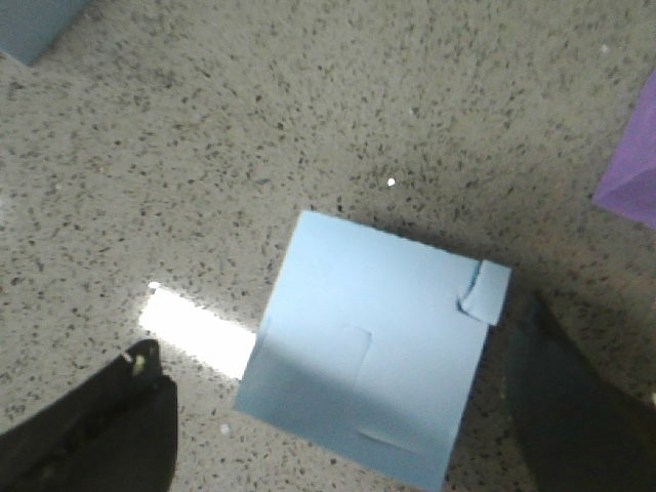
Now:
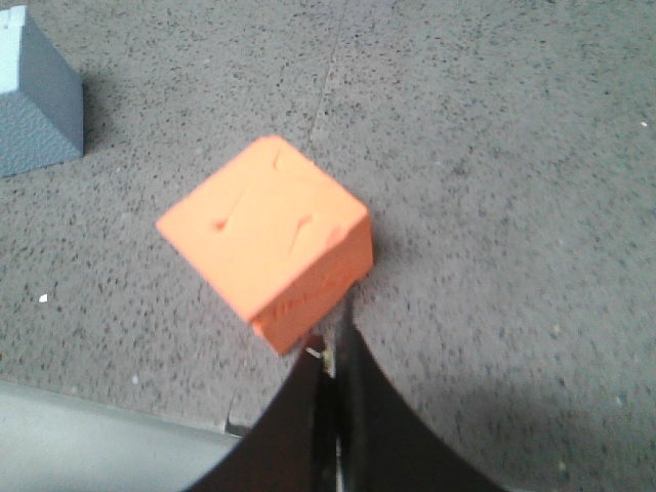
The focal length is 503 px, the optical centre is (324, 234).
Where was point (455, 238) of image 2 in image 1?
out of view
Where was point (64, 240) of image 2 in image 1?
out of view
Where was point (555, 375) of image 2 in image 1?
out of view
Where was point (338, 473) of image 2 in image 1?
on the gripper
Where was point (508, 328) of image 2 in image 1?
out of view
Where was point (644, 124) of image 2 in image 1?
out of view
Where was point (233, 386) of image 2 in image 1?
out of view
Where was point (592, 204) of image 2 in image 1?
out of view
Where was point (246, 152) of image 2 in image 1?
out of view
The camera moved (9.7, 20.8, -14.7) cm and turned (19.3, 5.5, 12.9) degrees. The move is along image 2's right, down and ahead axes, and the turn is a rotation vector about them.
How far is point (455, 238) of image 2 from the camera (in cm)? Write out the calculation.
In image 1: out of view, so can't triangulate
Depth by eye: about 24.8 cm
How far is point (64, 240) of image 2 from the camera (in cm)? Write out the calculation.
In image 1: out of view, so can't triangulate
Depth by eye: about 27.4 cm
